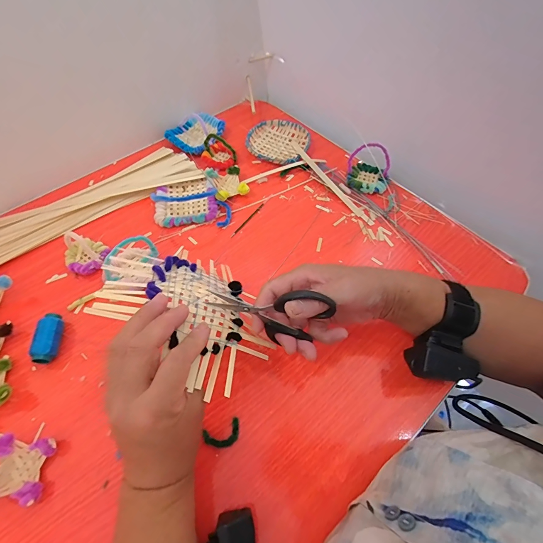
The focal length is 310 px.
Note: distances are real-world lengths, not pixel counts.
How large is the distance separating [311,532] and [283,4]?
691 millimetres

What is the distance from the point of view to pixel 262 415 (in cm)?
33.1

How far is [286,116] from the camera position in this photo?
0.615 meters

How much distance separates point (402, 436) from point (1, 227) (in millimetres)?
592

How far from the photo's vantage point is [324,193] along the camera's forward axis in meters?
0.499

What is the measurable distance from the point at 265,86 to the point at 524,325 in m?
0.628

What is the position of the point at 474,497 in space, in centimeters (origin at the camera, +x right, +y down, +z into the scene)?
(13.2, 14.6, 20.3)

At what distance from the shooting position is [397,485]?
0.795ft

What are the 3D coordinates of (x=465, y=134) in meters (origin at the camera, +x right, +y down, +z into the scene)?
(0.225, -0.159, 0.364)

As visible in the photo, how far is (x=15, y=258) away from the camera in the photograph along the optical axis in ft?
1.426

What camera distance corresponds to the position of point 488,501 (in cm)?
19.8

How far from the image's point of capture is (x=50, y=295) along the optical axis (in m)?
0.404

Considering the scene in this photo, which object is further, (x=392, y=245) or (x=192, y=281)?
(x=392, y=245)

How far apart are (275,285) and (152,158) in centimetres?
37.8

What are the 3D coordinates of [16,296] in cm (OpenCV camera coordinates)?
(-32.7, 3.2, 40.3)

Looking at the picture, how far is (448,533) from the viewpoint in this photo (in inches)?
7.60

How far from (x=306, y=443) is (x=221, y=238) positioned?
284mm

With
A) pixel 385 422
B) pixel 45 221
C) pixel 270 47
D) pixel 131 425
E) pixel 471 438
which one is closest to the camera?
pixel 131 425

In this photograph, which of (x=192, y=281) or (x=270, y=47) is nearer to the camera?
(x=192, y=281)

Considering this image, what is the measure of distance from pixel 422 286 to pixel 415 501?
0.179 metres

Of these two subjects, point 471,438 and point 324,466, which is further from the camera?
point 324,466

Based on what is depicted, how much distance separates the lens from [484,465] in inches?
8.44

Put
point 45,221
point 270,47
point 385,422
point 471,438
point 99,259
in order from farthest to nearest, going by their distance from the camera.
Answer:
point 270,47 > point 45,221 > point 99,259 > point 385,422 > point 471,438
